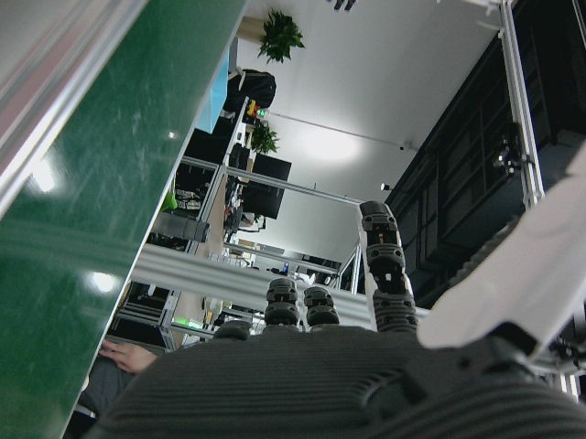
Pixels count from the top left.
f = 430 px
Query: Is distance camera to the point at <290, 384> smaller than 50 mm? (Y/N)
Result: N
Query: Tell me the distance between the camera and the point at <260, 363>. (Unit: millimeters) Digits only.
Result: 81
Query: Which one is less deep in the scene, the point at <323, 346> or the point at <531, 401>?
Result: point at <531, 401>
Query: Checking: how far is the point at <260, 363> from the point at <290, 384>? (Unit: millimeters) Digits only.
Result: 9
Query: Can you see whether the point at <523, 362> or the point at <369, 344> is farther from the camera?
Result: point at <369, 344>
